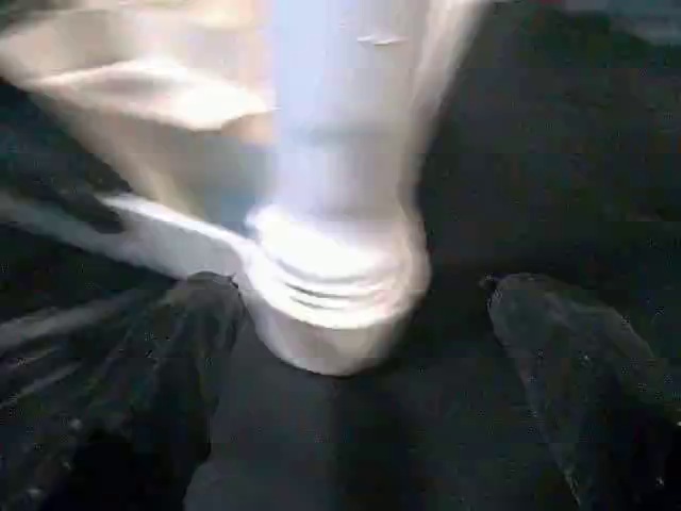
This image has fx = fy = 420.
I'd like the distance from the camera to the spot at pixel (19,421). Approx. 162 mm
